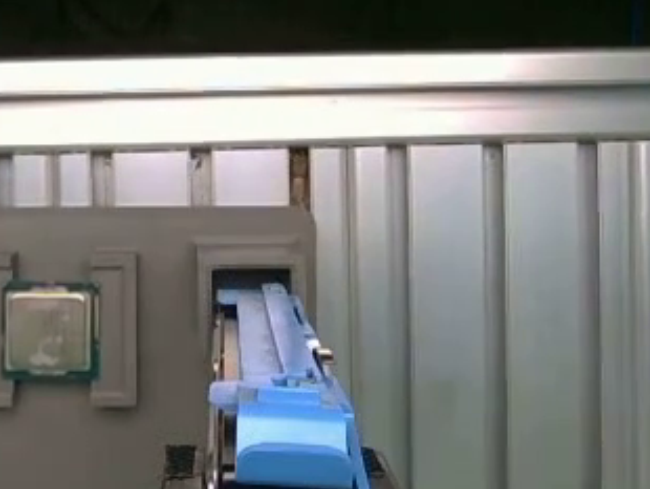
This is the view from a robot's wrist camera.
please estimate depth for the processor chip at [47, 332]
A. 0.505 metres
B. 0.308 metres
B
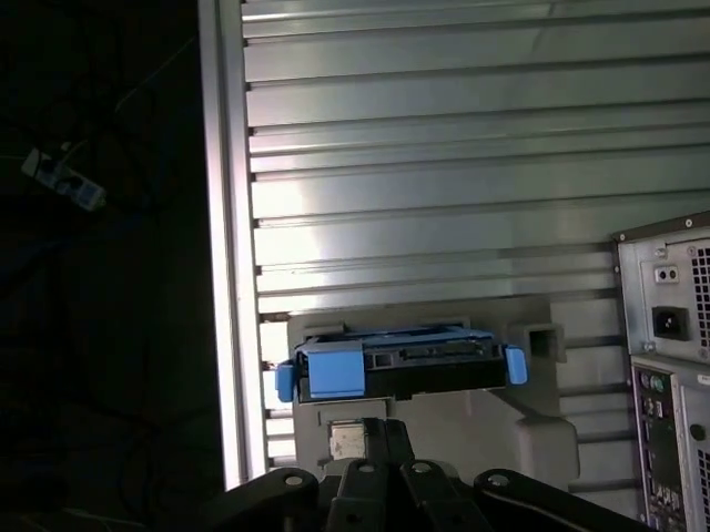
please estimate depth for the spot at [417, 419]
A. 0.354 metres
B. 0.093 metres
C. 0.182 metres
A
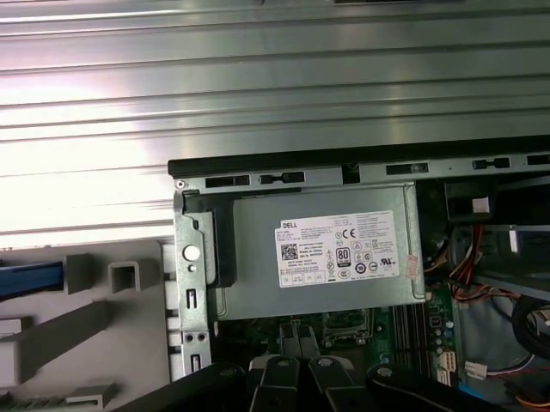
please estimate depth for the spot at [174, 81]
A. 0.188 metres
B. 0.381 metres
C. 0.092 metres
B
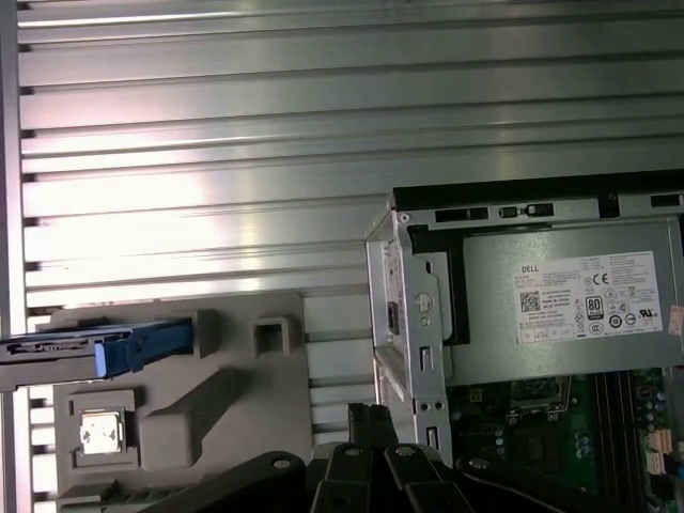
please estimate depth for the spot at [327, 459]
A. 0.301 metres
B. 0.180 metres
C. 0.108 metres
C
